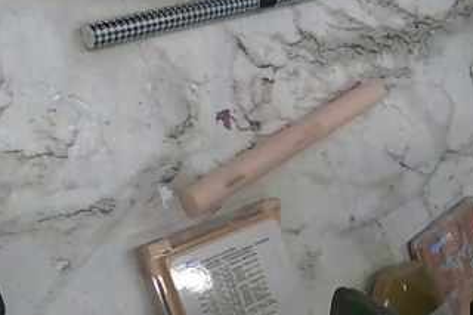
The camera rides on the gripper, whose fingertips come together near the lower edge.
Tool tip moves 0.27 m along its heading. Still short of the pale pink stick afterwards?
Answer:
No.
sideways offset the houndstooth pencil vs gripper
Reply in plain English.
Answer:
Just about 0.014 m right.
Would the hand remain short of the houndstooth pencil following a 0.2 m forward move along its axis?
Answer:
No.
For alignment with the pale pink stick, is a rightward move of the end effector required?
Answer:
Yes.
